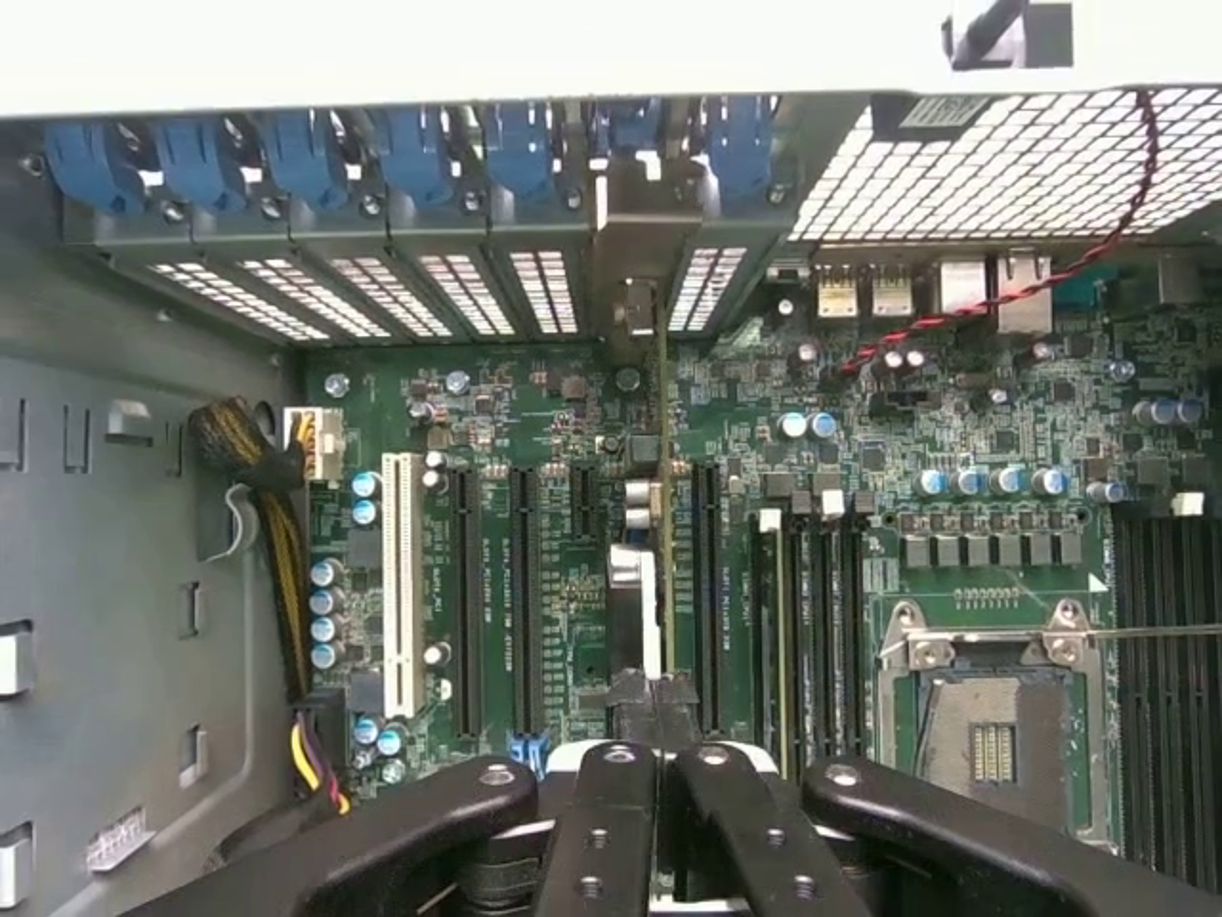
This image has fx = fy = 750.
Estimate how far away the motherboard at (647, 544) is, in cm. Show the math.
Actual span ≈ 28.2 cm
Endpoints: (313, 521), (1124, 577)
Apparent span = √((1124 - 313)² + (577 - 521)²) = 813 px
Distance = focal length · actual span / apparent span = 750 · 28.2 / 813 = 26.0 cm
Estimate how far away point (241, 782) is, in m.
0.23
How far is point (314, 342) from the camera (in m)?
0.26
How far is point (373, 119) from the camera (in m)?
0.14
